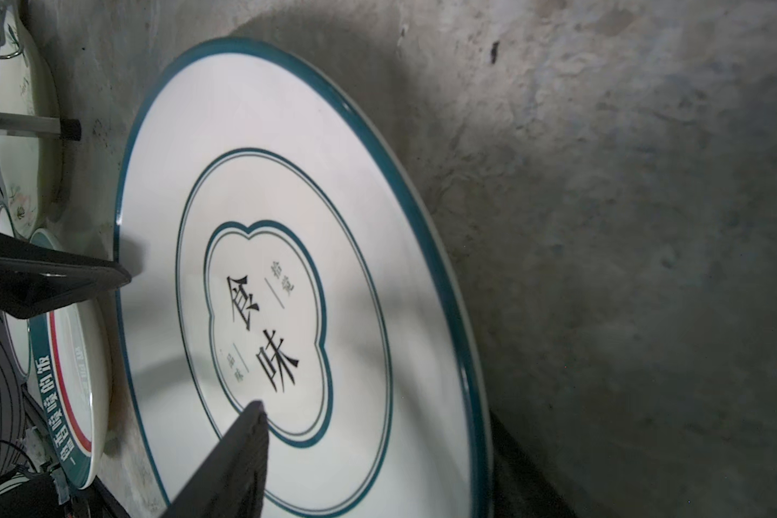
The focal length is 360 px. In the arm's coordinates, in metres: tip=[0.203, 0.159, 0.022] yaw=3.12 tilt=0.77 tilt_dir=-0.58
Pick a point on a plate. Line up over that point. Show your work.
Plate: pixel (289, 302)
Going straight down, the gripper lands at: (391, 395)
Error right in the image ≈ -0.046 m
Error up in the image ≈ 0.016 m
Image right, in the arm's axes = (cos(yaw), sin(yaw)) = (cos(3.12), sin(3.12)) = (-1.000, 0.022)
Image up, in the arm's axes = (-sin(yaw), cos(yaw)) = (-0.022, -1.000)
Move = error right * image right + error up * image up = -0.046 * (-1.000, 0.022) + 0.016 * (-0.022, -1.000) = (0.046, -0.017) m
Target = tip + move = (0.203, 0.159) + (0.046, -0.017) = (0.249, 0.142) m
Length of the move = sqrt(0.046^2 + (-0.017)^2) = 0.049 m
Lined up before the move (within 0.02 m)? 0.049 >= 0.02, so no
